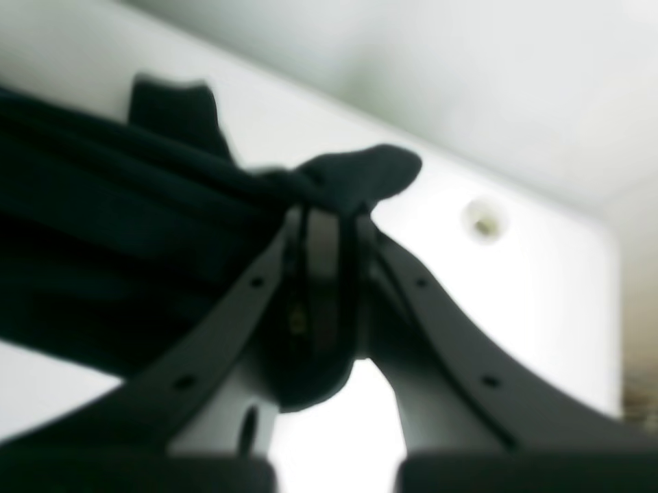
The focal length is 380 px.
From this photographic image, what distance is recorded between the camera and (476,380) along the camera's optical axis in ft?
0.18

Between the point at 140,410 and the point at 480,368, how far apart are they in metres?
0.05

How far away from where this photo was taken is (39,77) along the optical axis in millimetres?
407

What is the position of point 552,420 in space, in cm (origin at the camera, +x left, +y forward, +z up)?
(-3.0, 4.8, -2.3)

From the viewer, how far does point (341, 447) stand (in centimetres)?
38.4

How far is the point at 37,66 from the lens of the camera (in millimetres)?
408

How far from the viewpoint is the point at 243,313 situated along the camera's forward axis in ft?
0.25

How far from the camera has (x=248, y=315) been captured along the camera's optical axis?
7.5 cm

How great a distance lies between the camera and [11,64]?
1.319ft

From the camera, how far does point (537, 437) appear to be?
46 millimetres

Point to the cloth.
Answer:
(72,233)

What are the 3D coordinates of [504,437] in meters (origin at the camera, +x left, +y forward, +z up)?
(-0.022, 0.047, -0.024)
